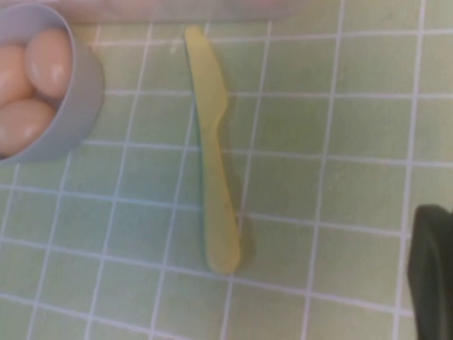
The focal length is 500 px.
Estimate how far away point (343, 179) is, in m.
0.29
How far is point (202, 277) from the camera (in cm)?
30.9
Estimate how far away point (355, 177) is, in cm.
28.8
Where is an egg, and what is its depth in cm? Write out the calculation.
Pixel: (48, 52)
Endpoints: (48, 29), (48, 96)
Size in pixels = 96 - 29 = 67 px
Actual size ≈ 4.9 cm
Distance from the camera = focal length * actual size / size in pixels = 500 * 4.9 / 67 = 36.6 cm
